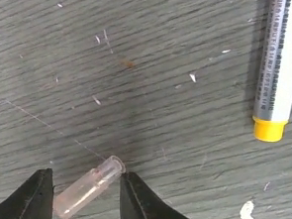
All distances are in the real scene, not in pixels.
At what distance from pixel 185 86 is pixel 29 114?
0.193 ft

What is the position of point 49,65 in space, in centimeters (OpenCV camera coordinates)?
(-3.5, -1.6, 13.7)

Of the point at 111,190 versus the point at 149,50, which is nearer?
the point at 149,50

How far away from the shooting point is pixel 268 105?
128mm

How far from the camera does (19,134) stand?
14.8 cm

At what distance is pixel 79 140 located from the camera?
0.147 metres

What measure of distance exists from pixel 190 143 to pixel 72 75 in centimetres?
4.9

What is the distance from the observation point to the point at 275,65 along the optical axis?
125mm

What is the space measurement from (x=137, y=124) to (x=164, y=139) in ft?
0.038

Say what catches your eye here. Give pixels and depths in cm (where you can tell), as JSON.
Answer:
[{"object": "small clear pinkish pen cap", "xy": [88, 186]}, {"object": "yellow-ended pen", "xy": [280, 21], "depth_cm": 12.1}]

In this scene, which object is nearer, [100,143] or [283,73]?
[283,73]

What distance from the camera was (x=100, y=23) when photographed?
13.1 centimetres

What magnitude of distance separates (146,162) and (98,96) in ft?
0.103

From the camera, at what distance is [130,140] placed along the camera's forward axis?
145mm

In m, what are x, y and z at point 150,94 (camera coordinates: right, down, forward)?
(0.001, -0.005, 0.138)

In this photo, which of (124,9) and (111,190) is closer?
(124,9)

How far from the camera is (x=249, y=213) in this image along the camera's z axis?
153 millimetres

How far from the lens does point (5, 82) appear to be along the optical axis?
141 mm
